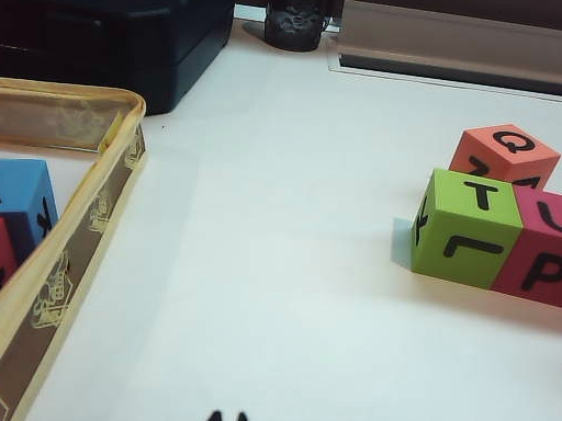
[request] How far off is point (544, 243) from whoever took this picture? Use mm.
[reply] 288 mm
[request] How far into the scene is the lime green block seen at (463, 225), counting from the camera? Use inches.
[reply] 11.5 in
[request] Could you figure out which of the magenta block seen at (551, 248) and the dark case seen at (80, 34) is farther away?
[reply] the dark case
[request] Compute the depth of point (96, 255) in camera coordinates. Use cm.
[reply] 28.6 cm
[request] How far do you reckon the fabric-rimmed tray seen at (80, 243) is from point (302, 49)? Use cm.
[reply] 46.1 cm
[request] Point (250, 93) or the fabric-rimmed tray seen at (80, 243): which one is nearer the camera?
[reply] the fabric-rimmed tray seen at (80, 243)
